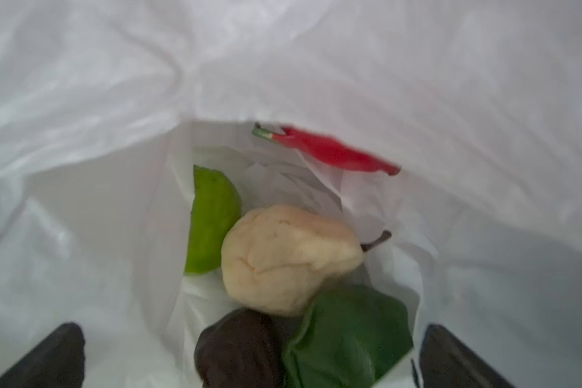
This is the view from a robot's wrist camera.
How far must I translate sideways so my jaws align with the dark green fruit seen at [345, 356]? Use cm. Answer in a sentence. In the left-right direction, the dark green fruit seen at [345, 356] is displaced from the claw by 5 centimeters to the right.
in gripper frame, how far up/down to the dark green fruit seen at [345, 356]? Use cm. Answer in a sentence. In the gripper frame, the vertical correction needed to align with the dark green fruit seen at [345, 356] is 8 centimeters down.
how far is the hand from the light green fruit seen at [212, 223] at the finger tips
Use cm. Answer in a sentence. The gap from the gripper tips to the light green fruit seen at [212, 223] is around 15 centimeters.
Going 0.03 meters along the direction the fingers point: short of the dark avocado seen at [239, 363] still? Yep
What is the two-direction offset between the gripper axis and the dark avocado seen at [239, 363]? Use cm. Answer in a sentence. The in-plane displacement from the gripper axis to the dark avocado seen at [239, 363] amounts to 1 centimeter to the left and 11 centimeters down.
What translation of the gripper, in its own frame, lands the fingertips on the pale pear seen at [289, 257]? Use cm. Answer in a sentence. The TCP reaches the pale pear seen at [289, 257] after a tool-frame translation of 2 centimeters to the right, 6 centimeters down and 9 centimeters forward.
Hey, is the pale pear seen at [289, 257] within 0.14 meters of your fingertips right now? Yep
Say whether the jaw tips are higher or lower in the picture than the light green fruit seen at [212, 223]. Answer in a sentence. The jaw tips are lower in the picture.
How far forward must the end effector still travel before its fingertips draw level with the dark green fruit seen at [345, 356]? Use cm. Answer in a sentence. Along where the gripper points, the separation between its tips and the dark green fruit seen at [345, 356] is 5 centimeters.
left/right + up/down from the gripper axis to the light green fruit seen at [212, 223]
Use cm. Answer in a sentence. To center the light green fruit seen at [212, 223] on the tool axis, the gripper moves 3 centimeters to the left and 6 centimeters down.
